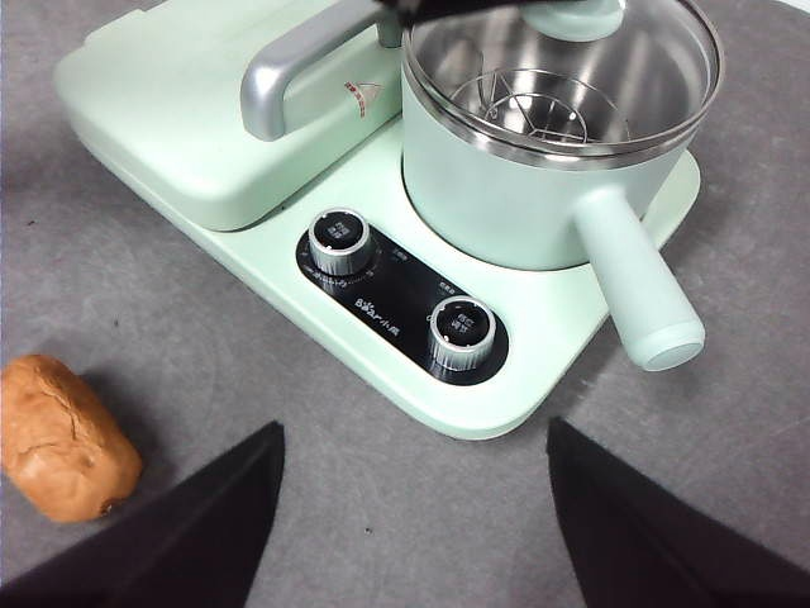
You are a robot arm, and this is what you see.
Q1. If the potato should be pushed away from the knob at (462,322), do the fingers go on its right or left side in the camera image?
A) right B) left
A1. A)

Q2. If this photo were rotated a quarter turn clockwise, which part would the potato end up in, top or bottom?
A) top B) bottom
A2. A)

